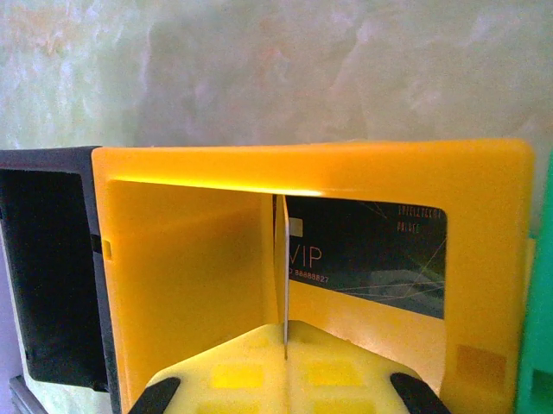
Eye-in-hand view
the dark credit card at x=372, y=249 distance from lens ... 133 mm
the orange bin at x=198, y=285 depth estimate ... 139 mm
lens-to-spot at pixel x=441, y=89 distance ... 117 mm
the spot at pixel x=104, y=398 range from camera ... 350 mm
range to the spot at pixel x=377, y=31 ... 127 mm
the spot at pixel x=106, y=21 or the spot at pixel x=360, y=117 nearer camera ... the spot at pixel x=360, y=117
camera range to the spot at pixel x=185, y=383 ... 62 mm
